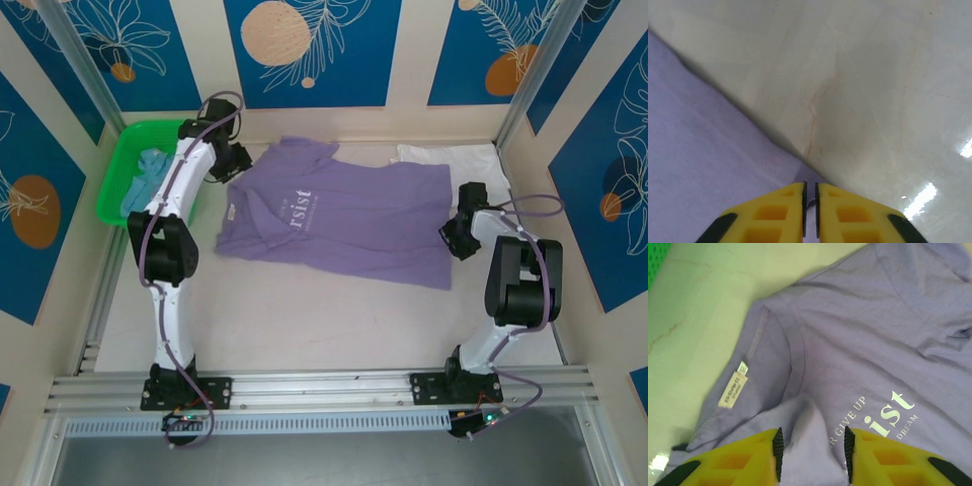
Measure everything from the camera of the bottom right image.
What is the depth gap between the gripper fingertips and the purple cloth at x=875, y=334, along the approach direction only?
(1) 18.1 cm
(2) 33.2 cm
1

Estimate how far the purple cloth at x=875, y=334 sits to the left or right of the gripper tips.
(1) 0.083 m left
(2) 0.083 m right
2

